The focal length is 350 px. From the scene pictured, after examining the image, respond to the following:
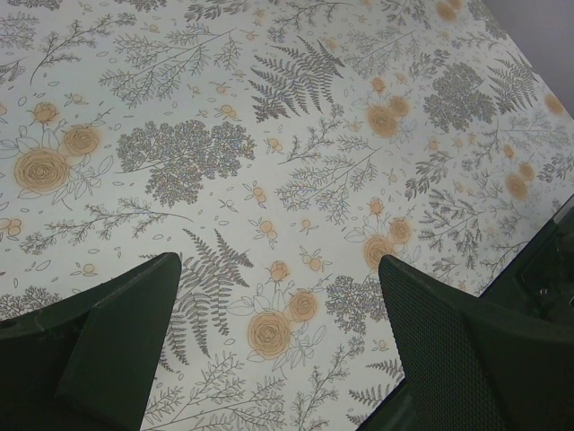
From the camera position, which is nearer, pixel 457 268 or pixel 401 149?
pixel 457 268

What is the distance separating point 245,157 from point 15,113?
0.663 ft

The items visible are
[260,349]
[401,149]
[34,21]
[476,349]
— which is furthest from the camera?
[401,149]

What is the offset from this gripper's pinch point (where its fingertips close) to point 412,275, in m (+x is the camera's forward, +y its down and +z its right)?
(-0.036, 0.000, 0.044)

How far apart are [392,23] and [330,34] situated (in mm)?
117

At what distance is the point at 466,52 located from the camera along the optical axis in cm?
54.4

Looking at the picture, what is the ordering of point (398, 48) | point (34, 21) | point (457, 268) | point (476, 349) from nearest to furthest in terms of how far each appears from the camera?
point (476, 349) < point (34, 21) < point (457, 268) < point (398, 48)

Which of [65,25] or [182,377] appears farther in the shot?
[65,25]

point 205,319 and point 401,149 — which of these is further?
point 401,149

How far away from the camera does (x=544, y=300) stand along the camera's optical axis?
426mm

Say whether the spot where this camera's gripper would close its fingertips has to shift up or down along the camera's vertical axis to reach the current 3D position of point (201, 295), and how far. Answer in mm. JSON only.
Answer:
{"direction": "down", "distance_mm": 48}

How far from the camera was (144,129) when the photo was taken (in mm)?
331

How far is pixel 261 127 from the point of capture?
37.4 cm

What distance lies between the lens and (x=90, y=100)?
322mm

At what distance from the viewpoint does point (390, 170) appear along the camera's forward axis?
41.5cm

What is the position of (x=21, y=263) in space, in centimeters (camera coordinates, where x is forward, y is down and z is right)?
(26.5, 3.4, -19.7)

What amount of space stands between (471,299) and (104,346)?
0.316ft

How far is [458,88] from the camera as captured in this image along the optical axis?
50.8 centimetres

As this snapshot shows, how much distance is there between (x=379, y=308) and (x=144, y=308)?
0.943 feet

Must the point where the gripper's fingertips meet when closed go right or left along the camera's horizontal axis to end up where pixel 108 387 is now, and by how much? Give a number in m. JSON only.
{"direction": "left", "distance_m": 0.043}

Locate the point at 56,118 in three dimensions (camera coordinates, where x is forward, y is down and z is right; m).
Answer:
(0.307, -0.088, -0.197)

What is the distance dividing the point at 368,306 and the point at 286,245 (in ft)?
0.34

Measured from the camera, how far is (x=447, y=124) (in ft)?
1.56

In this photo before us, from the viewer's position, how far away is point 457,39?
548mm

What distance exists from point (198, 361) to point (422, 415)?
0.721 feet

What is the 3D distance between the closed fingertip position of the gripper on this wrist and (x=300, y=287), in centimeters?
19.1

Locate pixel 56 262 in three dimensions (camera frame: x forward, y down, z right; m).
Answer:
(0.273, 0.034, -0.175)
